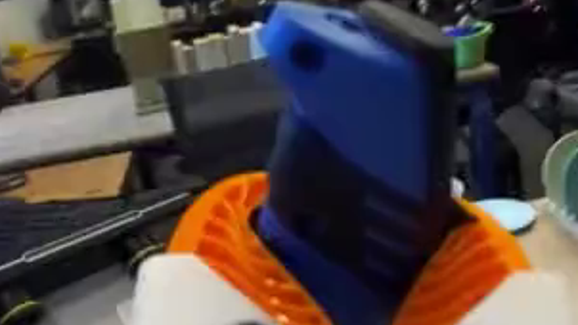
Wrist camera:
further back: the surface at x=244, y=129 or the surface at x=127, y=119: The surface at x=127, y=119
direct distance the surface at x=561, y=25–the surface at x=244, y=129: 3.0 m
the surface at x=6, y=148 vs the surface at x=52, y=10 nearer: The surface at x=6, y=148
depth to the surface at x=125, y=64: 2.7 m
larger camera distance the surface at x=561, y=25 or the surface at x=52, y=218: The surface at x=561, y=25
distance between the surface at x=125, y=64 and the surface at x=52, y=10: 3.5 m
